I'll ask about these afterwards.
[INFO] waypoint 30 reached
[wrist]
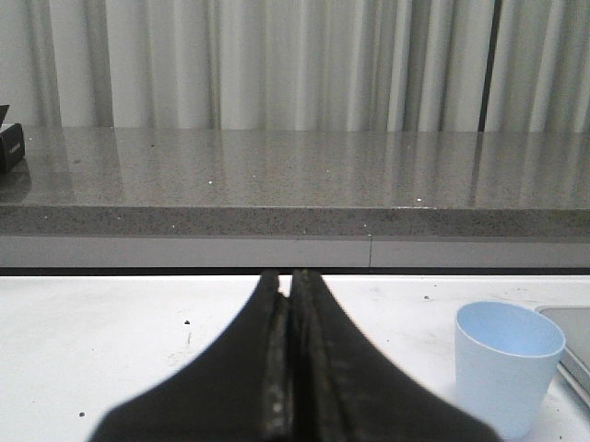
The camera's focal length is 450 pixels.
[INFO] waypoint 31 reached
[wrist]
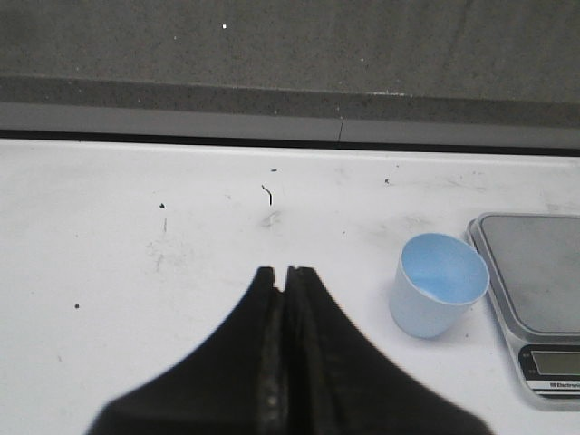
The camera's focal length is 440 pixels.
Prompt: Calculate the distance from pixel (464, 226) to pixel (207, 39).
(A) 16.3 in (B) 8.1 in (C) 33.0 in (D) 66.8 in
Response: A

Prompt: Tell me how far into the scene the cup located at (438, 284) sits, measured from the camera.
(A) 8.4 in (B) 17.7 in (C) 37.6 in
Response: B

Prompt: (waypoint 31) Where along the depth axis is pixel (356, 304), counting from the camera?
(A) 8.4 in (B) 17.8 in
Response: B

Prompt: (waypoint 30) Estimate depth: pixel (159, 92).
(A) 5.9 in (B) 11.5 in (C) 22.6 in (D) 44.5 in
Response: D

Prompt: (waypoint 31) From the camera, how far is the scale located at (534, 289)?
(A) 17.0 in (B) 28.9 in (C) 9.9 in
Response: A

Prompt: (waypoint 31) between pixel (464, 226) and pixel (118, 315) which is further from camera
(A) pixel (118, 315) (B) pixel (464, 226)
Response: B

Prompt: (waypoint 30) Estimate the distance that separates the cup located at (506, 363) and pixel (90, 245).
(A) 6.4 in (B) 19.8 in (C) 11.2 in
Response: B

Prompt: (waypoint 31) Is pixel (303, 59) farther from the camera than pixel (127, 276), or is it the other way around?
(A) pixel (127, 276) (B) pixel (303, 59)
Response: B

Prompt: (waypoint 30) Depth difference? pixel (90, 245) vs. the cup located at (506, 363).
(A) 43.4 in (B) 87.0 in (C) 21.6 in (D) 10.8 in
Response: D

